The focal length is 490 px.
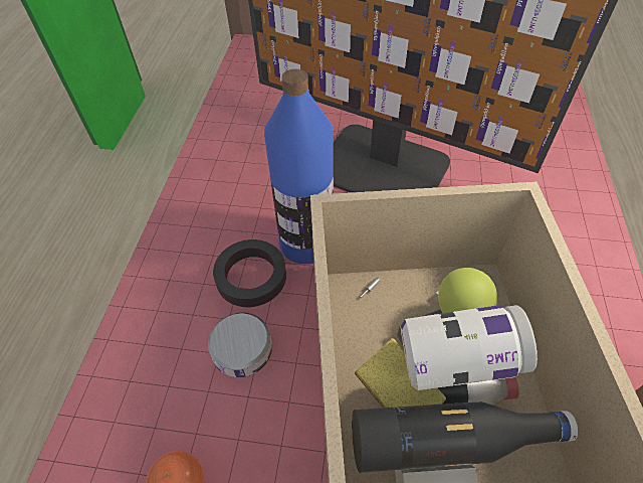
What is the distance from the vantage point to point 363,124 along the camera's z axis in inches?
38.76

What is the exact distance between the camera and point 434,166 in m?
0.892

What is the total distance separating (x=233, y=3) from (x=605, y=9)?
852 mm

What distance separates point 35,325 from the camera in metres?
1.518

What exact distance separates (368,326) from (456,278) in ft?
0.492

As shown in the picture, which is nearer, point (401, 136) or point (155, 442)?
point (155, 442)

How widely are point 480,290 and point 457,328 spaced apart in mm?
138

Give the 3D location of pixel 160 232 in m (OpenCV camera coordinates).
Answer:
(-0.272, -0.014, 0.820)

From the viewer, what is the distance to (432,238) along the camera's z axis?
0.704 m

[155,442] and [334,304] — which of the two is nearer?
[155,442]

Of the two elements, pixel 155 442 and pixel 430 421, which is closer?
pixel 430 421

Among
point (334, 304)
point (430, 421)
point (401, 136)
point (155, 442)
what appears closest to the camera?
point (430, 421)

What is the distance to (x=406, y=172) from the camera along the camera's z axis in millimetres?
883

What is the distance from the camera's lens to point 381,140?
0.864 m

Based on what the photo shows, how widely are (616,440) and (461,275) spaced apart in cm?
24.0

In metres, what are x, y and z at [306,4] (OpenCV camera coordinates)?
(-0.022, -0.356, 0.730)

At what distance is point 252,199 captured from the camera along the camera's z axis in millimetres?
863

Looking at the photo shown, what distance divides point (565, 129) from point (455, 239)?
44.3 centimetres

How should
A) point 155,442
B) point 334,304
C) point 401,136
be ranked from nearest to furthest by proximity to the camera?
1. point 155,442
2. point 334,304
3. point 401,136

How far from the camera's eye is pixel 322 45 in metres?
0.770

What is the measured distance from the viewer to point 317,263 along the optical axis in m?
0.568

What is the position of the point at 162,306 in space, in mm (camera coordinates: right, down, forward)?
(-240, 98, 733)

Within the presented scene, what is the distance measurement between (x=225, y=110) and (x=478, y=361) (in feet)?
2.485
